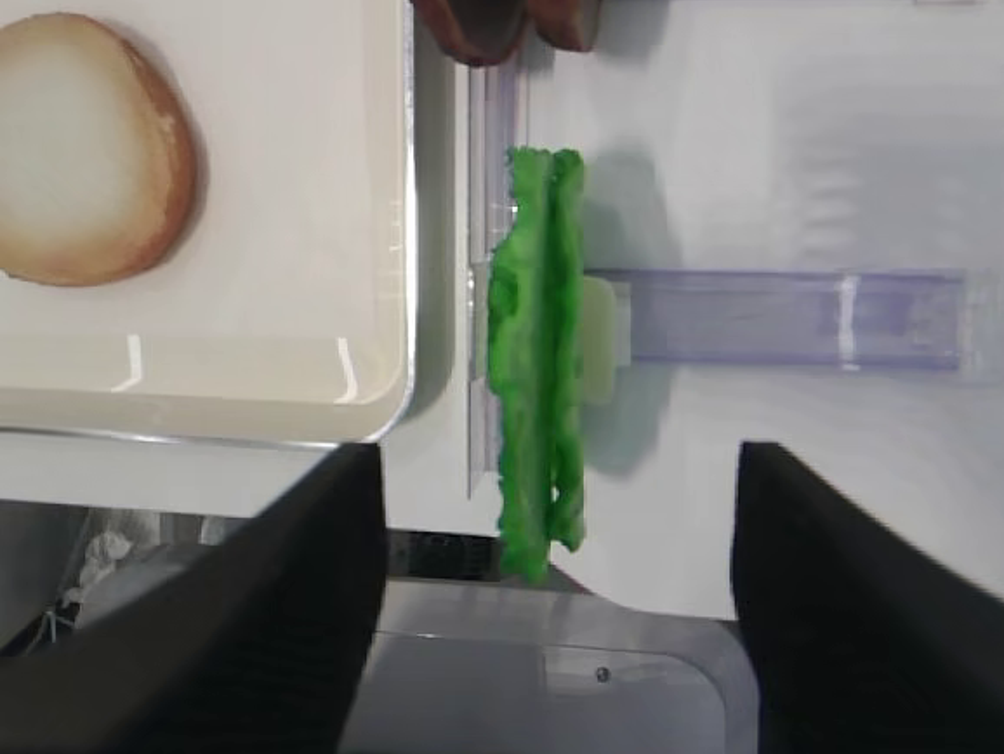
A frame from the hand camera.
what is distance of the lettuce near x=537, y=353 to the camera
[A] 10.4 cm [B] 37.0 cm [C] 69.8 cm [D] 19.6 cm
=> [D] 19.6 cm
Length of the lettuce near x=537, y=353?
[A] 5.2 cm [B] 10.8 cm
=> [B] 10.8 cm
